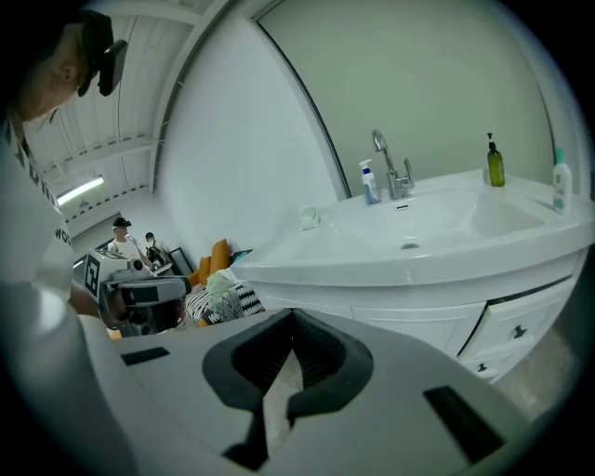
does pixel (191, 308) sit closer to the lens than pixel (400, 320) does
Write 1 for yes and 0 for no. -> 0
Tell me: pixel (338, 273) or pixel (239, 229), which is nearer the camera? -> pixel (338, 273)
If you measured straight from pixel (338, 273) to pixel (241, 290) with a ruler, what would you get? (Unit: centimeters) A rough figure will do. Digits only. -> 75
